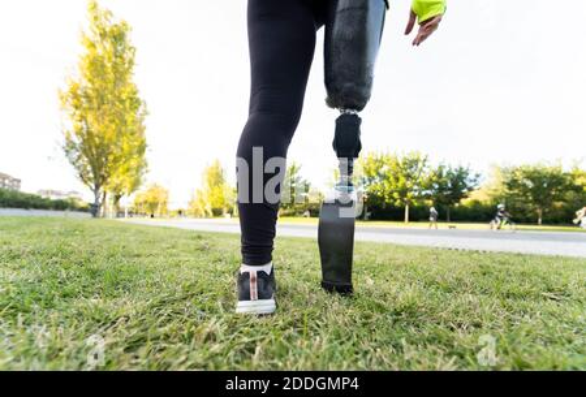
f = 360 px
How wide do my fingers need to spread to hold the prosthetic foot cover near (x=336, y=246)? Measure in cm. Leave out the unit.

7.8

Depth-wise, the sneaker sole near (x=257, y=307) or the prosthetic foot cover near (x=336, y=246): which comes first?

sneaker sole

